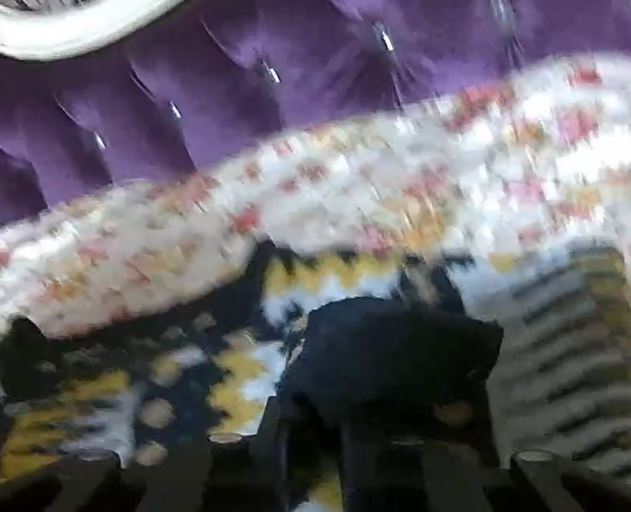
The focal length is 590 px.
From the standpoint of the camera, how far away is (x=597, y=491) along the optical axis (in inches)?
2.88

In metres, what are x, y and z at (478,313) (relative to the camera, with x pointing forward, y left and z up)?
(0.194, -0.055, -0.019)

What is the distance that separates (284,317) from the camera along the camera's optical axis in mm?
229

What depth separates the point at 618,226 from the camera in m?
0.22

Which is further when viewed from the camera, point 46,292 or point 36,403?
point 46,292

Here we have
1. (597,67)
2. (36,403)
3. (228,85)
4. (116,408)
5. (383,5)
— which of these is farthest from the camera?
(228,85)

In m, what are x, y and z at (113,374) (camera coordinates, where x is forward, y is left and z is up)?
(0.249, 0.089, -0.052)

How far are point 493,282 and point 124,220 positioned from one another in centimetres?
30.5

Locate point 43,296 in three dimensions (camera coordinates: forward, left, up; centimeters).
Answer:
(38.3, 18.8, -2.7)

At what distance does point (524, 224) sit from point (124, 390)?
0.593ft

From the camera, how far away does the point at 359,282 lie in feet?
0.77

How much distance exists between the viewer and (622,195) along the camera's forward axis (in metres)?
0.23

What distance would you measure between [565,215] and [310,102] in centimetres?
24.1

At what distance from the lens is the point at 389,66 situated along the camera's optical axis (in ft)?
1.30

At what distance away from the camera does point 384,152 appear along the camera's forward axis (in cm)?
35.3

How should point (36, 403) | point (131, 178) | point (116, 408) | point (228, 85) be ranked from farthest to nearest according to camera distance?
point (131, 178)
point (228, 85)
point (36, 403)
point (116, 408)

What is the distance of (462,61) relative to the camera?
1.236 feet

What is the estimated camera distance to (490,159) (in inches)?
11.74

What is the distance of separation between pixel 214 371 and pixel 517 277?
11.3cm

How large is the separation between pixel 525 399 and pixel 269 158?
10.62 inches

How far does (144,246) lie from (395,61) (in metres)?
0.21

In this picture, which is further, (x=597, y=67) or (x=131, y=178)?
(x=131, y=178)
